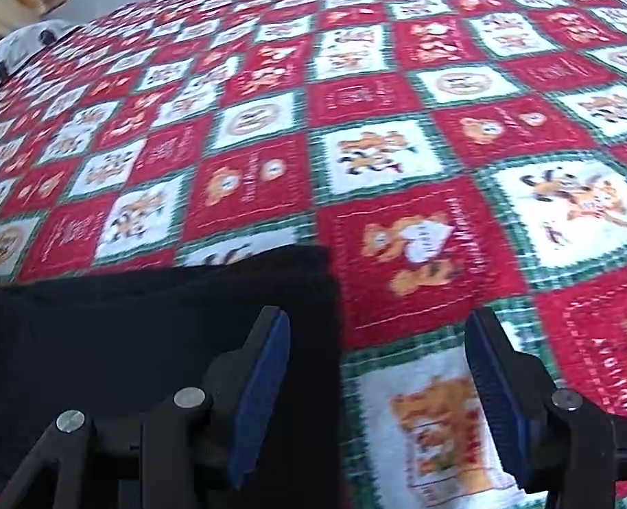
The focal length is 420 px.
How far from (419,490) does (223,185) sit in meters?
0.24

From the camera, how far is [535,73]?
32.8 centimetres

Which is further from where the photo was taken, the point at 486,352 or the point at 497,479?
the point at 497,479

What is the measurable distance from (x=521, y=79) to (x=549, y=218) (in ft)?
0.66

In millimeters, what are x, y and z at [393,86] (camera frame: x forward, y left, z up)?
(359, -71, 154)

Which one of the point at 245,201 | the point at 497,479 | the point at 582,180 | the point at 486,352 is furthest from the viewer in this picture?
the point at 245,201

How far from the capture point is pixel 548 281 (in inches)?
6.62

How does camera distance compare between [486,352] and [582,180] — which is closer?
[486,352]

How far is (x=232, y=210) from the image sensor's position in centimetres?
28.1

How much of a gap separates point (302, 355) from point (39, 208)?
34.4 cm

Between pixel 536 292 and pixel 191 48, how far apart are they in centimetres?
65.3

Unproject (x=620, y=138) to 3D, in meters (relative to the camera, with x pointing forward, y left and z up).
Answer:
(0.218, -0.203, 0.074)

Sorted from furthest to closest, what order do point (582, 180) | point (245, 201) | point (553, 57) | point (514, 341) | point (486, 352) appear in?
point (553, 57), point (245, 201), point (582, 180), point (514, 341), point (486, 352)

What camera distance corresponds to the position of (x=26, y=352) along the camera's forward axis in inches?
8.94

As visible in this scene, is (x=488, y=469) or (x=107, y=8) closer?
(x=488, y=469)

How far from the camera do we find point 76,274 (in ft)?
0.95

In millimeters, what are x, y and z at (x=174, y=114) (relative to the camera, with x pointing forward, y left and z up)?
(443, 162, 154)

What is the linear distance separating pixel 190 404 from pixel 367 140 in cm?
25.0

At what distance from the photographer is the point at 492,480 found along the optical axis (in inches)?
4.98

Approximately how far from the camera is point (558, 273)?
16.8 cm

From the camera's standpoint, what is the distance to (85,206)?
35.1cm

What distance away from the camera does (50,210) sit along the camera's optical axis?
362mm

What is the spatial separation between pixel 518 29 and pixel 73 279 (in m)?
0.53
